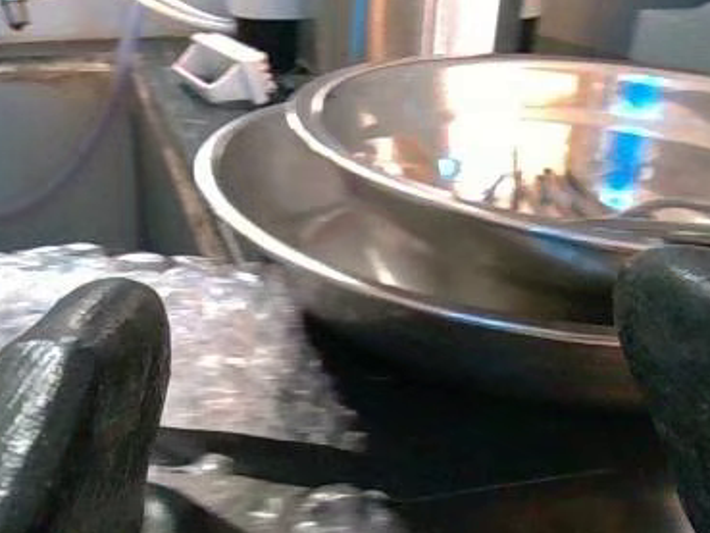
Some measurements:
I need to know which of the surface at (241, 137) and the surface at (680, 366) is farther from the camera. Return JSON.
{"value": "surface at (241, 137)"}
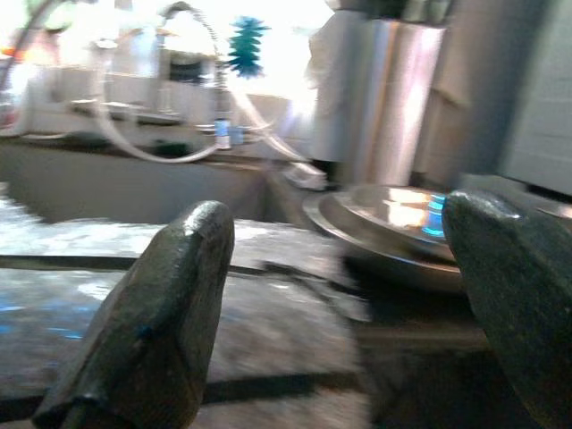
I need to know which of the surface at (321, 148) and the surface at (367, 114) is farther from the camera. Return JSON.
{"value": "surface at (321, 148)"}
